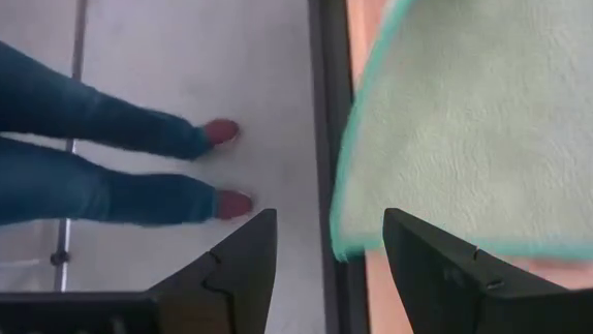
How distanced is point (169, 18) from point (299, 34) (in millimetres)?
590

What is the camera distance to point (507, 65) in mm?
136

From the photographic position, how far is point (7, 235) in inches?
60.31

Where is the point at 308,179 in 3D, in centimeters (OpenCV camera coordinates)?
(3.6, 3.7, 100.8)

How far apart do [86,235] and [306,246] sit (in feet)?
3.12

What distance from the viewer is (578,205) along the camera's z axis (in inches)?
4.79

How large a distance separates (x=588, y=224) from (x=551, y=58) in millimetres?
66

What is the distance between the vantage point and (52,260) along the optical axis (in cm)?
140.0

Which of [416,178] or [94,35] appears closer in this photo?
[416,178]

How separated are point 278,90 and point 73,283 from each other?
1.12 meters

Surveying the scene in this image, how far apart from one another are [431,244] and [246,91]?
1.11 metres

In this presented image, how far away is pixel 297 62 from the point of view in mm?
1077

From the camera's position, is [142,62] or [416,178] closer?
[416,178]

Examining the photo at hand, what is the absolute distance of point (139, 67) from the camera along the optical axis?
53.26 inches

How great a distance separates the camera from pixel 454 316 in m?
0.07

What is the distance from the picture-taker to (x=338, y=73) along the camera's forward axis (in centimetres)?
16.5

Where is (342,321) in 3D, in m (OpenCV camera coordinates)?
(0.021, 0.069, 0.151)

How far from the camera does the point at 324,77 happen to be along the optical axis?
0.17 m

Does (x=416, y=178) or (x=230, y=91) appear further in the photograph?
(x=230, y=91)

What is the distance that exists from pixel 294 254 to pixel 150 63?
0.95 meters

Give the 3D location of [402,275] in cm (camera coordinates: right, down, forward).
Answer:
(2.9, 2.9, 9.0)

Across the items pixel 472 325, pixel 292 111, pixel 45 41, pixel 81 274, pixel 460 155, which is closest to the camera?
pixel 472 325

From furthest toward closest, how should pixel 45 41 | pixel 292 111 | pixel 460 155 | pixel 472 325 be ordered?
1. pixel 45 41
2. pixel 292 111
3. pixel 460 155
4. pixel 472 325
